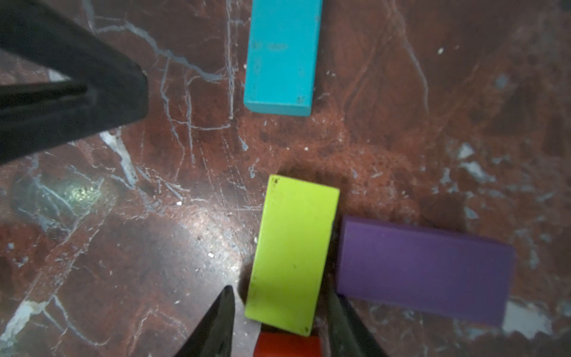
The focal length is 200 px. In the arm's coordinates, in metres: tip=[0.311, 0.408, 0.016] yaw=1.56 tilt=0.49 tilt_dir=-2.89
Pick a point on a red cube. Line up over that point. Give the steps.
Red cube: pixel (287, 344)
Spot straight below the gripper: (279, 294)
Offset right in the picture: about 0.004 m
Offset up in the picture: about -0.020 m
Picture right, in the arm's axes = (cos(yaw), sin(yaw)) = (cos(1.56), sin(1.56)) = (0.011, 1.000)
Picture up, in the arm's axes = (-sin(yaw), cos(yaw)) = (-1.000, 0.011)
Move = offset right * picture right + offset up * picture up = 0.004 * (0.011, 1.000) + (-0.020) * (-1.000, 0.011) = (0.020, 0.004) m
Goal = tip + move = (0.311, 0.408) + (0.020, 0.004) = (0.331, 0.412) m
Length of the move = sqrt(0.020^2 + 0.004^2) = 0.02040 m
Lined up before moving (within 0.02 m)? 0.02040 >= 0.02, so no
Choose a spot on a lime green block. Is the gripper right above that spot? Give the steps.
Lime green block: pixel (293, 247)
Spot straight below the gripper: (279, 294)
Offset right in the picture: about 0.007 m
Offset up in the picture: about 0.024 m
Picture right, in the arm's axes = (cos(yaw), sin(yaw)) = (cos(1.56), sin(1.56)) = (0.011, 1.000)
Picture up, in the arm's axes = (-sin(yaw), cos(yaw)) = (-1.000, 0.011)
Move = offset right * picture right + offset up * picture up = 0.007 * (0.011, 1.000) + 0.024 * (-1.000, 0.011) = (-0.024, 0.007) m
Goal = tip + move = (0.311, 0.408) + (-0.024, 0.007) = (0.287, 0.415) m
Length of the move = sqrt((-0.024)^2 + 0.007^2) = 0.025 m
Lined up (within 0.02 m)? 0.025 >= 0.02, so no
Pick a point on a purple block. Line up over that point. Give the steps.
Purple block: pixel (423, 269)
Spot straight below the gripper: (279, 294)
Offset right in the picture: about 0.057 m
Offset up in the picture: about 0.019 m
Picture right, in the arm's axes = (cos(yaw), sin(yaw)) = (cos(1.56), sin(1.56)) = (0.011, 1.000)
Picture up, in the arm's axes = (-sin(yaw), cos(yaw)) = (-1.000, 0.011)
Move = offset right * picture right + offset up * picture up = 0.057 * (0.011, 1.000) + 0.019 * (-1.000, 0.011) = (-0.018, 0.057) m
Goal = tip + move = (0.311, 0.408) + (-0.018, 0.057) = (0.293, 0.465) m
Length of the move = sqrt((-0.018)^2 + 0.057^2) = 0.060 m
Lined up before moving (within 0.02 m)? 0.060 >= 0.02, so no
